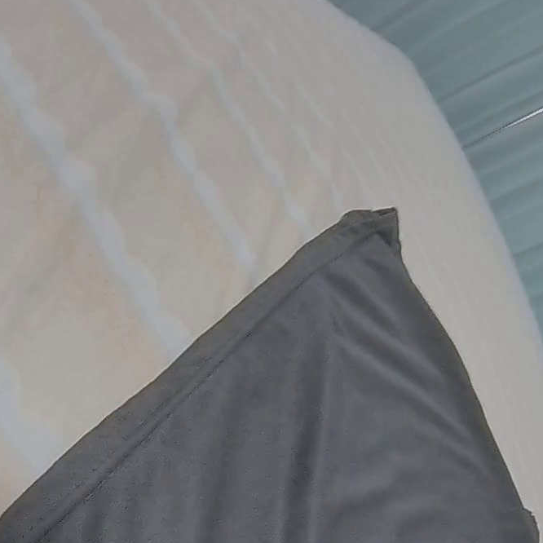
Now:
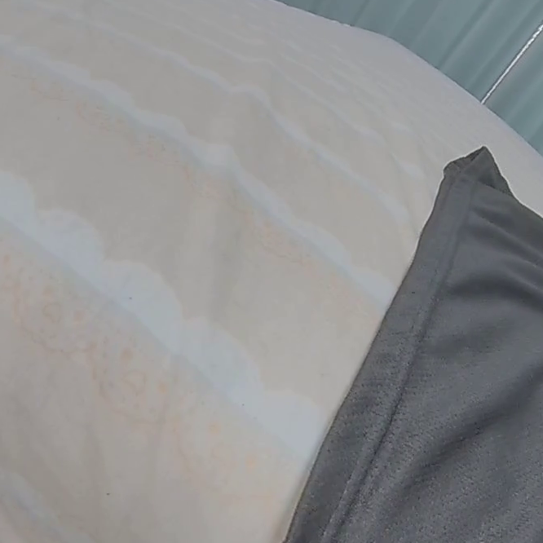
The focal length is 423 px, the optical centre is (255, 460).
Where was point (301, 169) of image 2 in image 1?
[162, 201]
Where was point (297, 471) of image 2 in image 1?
[24, 476]
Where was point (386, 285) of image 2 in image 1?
[181, 332]
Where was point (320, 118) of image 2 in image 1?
[226, 142]
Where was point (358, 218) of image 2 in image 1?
[192, 261]
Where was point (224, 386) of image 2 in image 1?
out of view
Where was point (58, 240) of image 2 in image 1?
out of view
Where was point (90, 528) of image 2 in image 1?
out of view
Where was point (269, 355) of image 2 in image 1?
[34, 382]
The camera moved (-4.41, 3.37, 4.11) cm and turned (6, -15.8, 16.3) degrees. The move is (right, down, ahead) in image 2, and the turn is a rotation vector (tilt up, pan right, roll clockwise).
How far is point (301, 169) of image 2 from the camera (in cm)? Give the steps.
Same point in image 1: (162, 201)
Lens distortion: too large to triangulate
Depth by eye ~ 16.7 cm
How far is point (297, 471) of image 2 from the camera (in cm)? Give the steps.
Same point in image 1: (24, 476)
Lens distortion: too large to triangulate
Depth by eye ~ 10.6 cm
